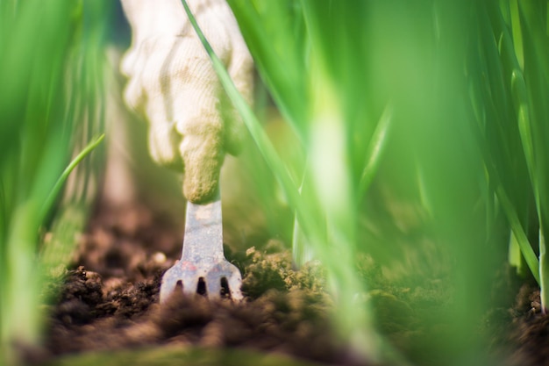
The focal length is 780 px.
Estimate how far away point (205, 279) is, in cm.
62.0
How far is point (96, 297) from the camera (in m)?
0.640
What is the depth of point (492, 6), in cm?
58.2
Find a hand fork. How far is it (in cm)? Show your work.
Location: (203, 256)
Edge pixels: (206, 295), (217, 192)
Size in the image = √((217 − 206)² + (295 − 192)²) = 104 px
Actual size ≈ 8.3 cm
Depth = focal length × actual size / size in the image = 780 × 8.3 / 104 = 62.3 cm
